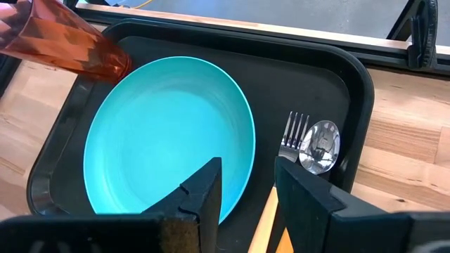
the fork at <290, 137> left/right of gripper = Right.
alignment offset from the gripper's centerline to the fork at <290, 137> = Right: 65 mm and down: 55 mm.
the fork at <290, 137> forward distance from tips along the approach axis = 163 mm.
